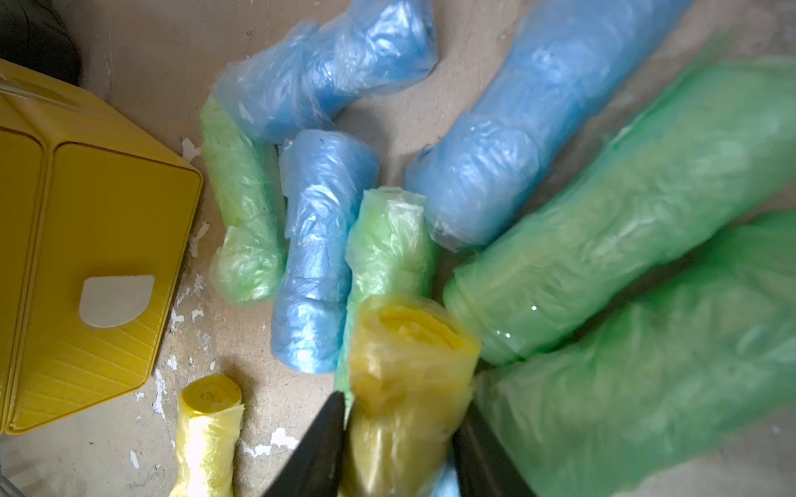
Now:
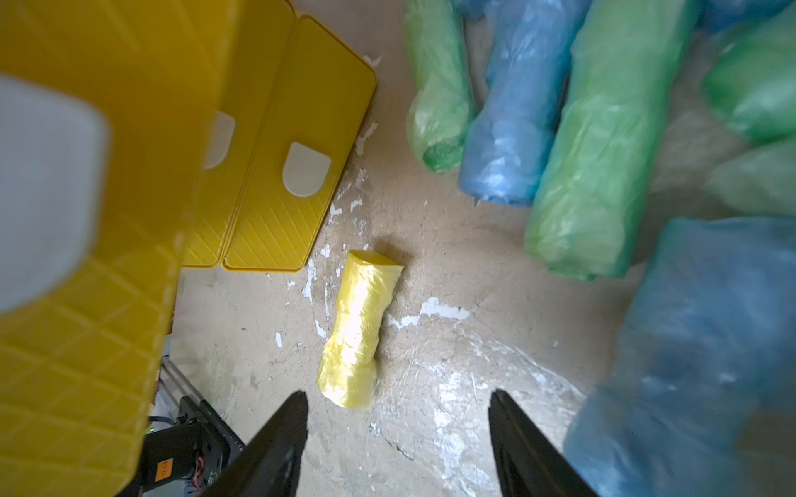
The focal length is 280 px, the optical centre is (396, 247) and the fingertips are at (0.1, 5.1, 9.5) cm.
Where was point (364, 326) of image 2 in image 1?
[209, 474]
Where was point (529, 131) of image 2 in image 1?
[321, 313]
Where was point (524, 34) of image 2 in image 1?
[305, 217]
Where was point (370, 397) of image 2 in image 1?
out of view
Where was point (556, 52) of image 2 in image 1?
[338, 233]
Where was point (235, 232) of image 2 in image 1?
[20, 393]
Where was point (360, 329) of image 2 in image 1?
[204, 478]
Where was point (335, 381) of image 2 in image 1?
out of view
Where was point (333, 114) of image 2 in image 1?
[143, 229]
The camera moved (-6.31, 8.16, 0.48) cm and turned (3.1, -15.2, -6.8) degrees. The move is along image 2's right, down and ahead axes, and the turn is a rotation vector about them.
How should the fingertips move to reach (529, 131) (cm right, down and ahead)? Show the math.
Same point in image 1: (321, 313)
Lens distortion: small
With the camera's turn undone = (321, 313) rotated by (-3.1, 15.2, 6.8) degrees = (388, 322)
Parallax in y = 322 - 131 = 191 px
Pixels from centre = 322 - 247 = 75 px
Depth = (focal length · move down - pixels from centre · move ahead) / parallax = (280 · 8.16 - 75 · 0.48) / 191 = (2284.8 - 36) / 191 = 2248.8 / 191 = 11.8 cm
Right of the camera ≈ 5.6 cm
Down from the camera ≈ -4.5 cm
From the fingertips = (right, down, depth) - fingertips = (5.6, -4.5, 11.8) - (0.1, 5.1, 9.5) = (5.5, -9.6, 2.3) cm
If I closed now, would that point be between the fingertips? no
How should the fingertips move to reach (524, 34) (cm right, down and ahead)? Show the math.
Same point in image 1: (305, 217)
Lens distortion: small
With the camera's turn undone = (305, 217) rotated by (-3.1, 15.2, 6.8) degrees = (385, 228)
Parallax in y = 228 - 34 = 194 px
Pixels from centre = 228 - 247 = -19 px
Depth = (focal length · move down - pixels from centre · move ahead) / parallax = (280 · 8.16 - (-19) · 0.48) / 194 = (2284.8 - (-9.12)) / 194 = 2293.92 / 194 = 11.8 cm
Right of the camera ≈ 5.4 cm
Down from the camera ≈ -8.4 cm
From the fingertips = (right, down, depth) - fingertips = (5.4, -8.4, 11.8) - (0.1, 5.1, 9.5) = (5.3, -13.5, 2.3) cm
If I closed now, would that point be between the fingertips? no
